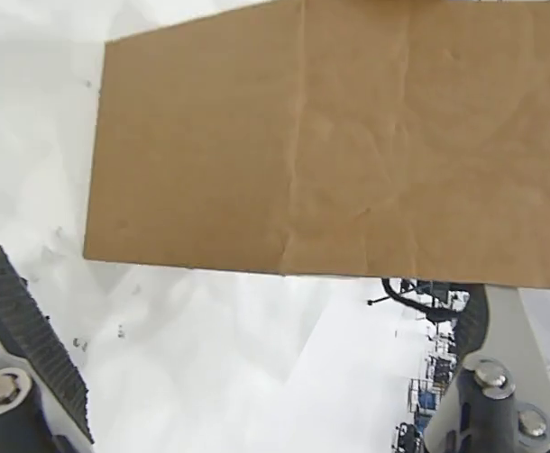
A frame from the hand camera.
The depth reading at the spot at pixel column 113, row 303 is 17 cm.
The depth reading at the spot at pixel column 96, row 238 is 15 cm.
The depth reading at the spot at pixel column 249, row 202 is 13 cm.
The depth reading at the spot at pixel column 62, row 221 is 14 cm.
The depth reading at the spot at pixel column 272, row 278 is 31 cm.
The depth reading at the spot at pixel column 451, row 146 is 12 cm.
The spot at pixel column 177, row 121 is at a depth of 14 cm.
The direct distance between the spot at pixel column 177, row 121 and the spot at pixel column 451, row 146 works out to 8 cm.
